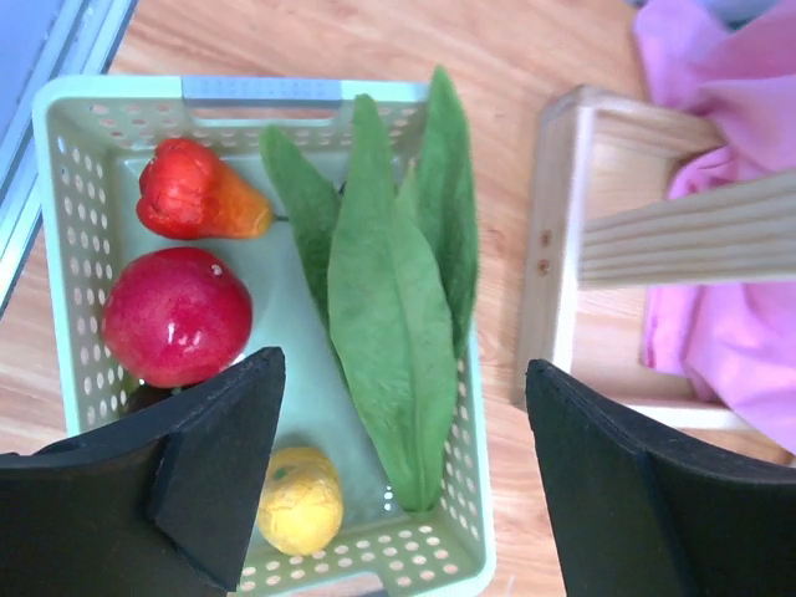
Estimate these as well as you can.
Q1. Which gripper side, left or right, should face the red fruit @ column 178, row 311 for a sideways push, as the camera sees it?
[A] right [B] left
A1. B

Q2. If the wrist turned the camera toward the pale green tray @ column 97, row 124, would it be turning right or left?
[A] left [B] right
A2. A

